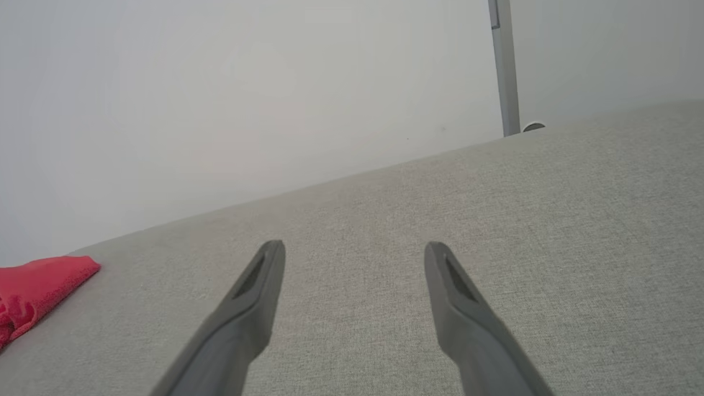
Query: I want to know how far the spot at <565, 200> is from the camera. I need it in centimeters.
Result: 28.6 cm.
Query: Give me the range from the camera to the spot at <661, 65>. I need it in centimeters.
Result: 55.7 cm.
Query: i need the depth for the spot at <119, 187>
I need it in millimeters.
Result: 740 mm.
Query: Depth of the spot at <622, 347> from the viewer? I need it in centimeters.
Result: 18.5 cm.
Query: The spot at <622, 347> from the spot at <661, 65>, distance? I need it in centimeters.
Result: 59.6 cm.
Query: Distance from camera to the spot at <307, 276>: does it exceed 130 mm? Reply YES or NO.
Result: YES.
